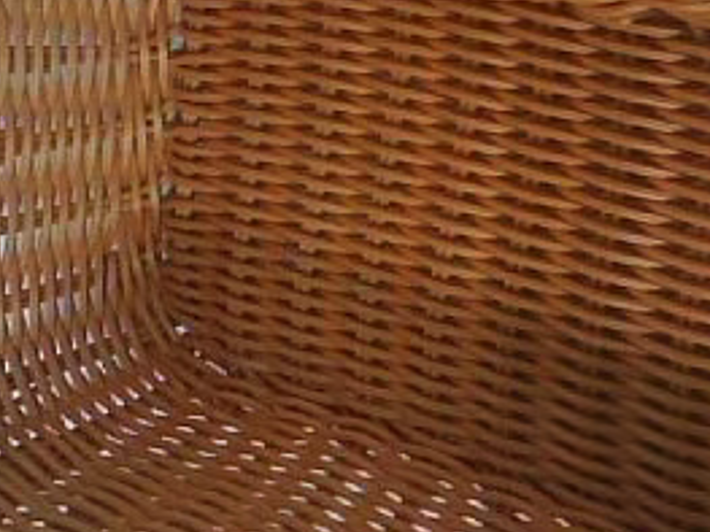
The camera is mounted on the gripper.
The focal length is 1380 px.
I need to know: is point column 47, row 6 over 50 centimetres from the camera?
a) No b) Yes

a

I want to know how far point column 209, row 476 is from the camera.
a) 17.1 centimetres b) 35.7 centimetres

b

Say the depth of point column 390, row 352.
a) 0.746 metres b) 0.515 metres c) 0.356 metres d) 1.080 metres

c

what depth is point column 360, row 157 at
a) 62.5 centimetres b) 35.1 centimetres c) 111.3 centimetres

b

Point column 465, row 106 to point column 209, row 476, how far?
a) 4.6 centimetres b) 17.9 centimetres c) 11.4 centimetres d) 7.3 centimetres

c

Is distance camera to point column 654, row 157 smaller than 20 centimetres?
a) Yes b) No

b

